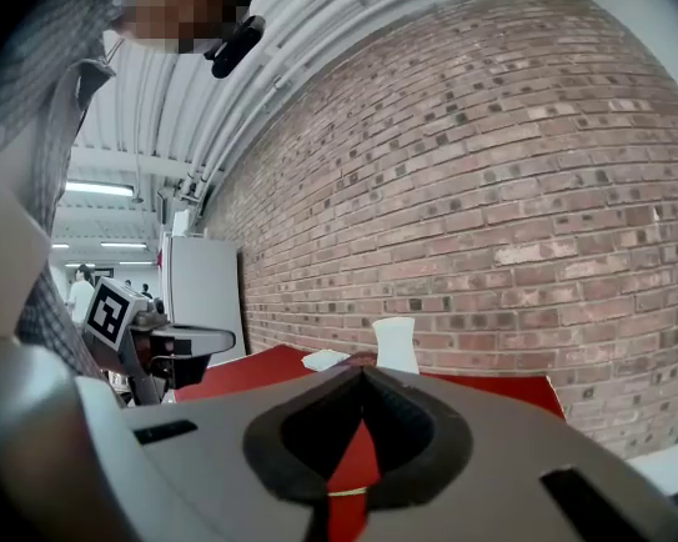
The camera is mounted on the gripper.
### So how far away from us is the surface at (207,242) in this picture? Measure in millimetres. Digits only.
1289

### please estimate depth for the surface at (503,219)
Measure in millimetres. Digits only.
387

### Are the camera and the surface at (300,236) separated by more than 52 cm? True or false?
true

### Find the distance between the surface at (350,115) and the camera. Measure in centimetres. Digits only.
75.2

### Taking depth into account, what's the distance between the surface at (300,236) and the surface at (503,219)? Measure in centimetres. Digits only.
86.7

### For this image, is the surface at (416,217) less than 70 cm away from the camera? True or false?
true

